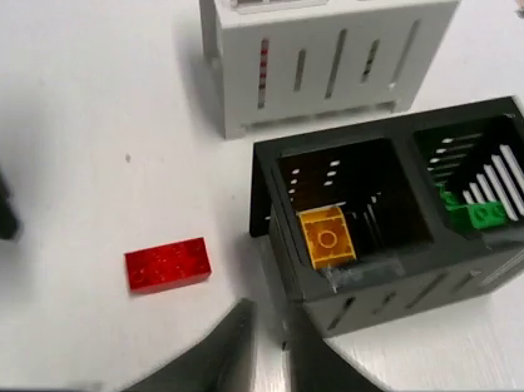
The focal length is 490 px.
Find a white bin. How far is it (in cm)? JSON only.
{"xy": [314, 29], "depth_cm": 36.5}
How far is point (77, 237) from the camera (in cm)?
40.6
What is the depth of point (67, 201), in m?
0.42
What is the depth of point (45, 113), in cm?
45.0
